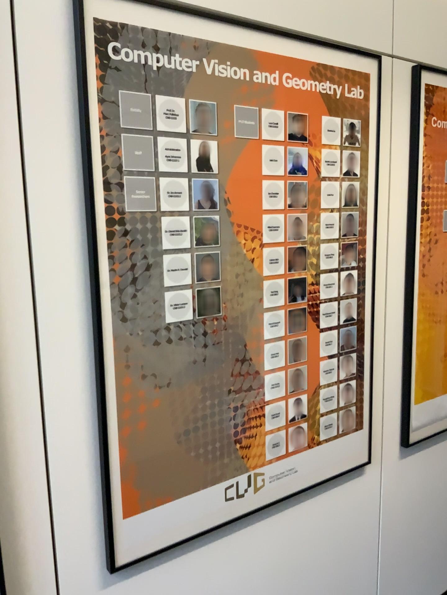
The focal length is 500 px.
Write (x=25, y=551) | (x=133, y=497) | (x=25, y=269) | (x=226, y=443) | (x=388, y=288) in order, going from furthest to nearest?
(x=388, y=288), (x=226, y=443), (x=133, y=497), (x=25, y=551), (x=25, y=269)

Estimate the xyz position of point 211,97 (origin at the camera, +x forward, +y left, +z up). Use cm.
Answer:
(119, 3, 46)

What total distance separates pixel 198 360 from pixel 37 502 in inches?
18.6

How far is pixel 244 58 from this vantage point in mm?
1225

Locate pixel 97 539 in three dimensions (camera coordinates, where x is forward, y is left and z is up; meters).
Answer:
(1.17, 0.29, -0.58)

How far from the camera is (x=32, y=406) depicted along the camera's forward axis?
1.05 metres

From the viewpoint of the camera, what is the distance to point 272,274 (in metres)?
1.34

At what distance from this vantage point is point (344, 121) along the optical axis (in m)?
1.44

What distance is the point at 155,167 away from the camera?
1.13 meters

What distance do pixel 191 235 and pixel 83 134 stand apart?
33 centimetres

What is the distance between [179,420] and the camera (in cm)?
124

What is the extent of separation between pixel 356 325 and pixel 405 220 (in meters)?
0.41

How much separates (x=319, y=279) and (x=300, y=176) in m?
0.30

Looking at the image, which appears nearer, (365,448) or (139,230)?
(139,230)

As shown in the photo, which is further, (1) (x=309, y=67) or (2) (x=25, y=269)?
(1) (x=309, y=67)

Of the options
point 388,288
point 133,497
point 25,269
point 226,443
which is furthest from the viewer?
point 388,288

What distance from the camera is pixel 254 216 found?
1.29 m

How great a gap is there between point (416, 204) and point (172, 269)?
37.4 inches

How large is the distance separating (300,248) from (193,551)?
87 centimetres

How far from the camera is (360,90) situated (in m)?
1.47

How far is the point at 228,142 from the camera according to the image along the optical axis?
4.02 feet

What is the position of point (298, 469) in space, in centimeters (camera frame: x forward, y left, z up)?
(149, -23, -53)

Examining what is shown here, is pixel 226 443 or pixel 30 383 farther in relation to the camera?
pixel 226 443
